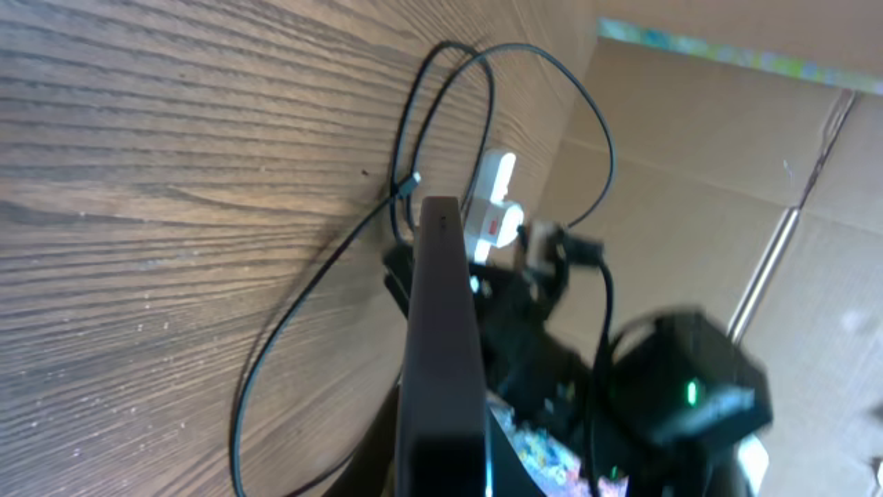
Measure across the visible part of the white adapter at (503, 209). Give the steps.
Actual size ≈ 6.9 cm
Edges: (470, 201), (523, 215)
Size in the image = √((523 − 470)² + (215 − 201)²) = 55 px
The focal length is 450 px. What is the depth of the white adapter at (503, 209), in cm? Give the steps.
Distance = focal length × actual size ÷ size in the image = 450 × 6.9 ÷ 55 = 56.5 cm
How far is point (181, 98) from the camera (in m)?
0.177
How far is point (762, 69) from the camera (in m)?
0.790
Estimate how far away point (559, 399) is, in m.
0.281
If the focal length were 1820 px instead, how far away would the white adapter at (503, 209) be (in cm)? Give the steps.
Distance = focal length × actual size ÷ size in the image = 1820 × 6.9 ÷ 55 = 228.3 cm
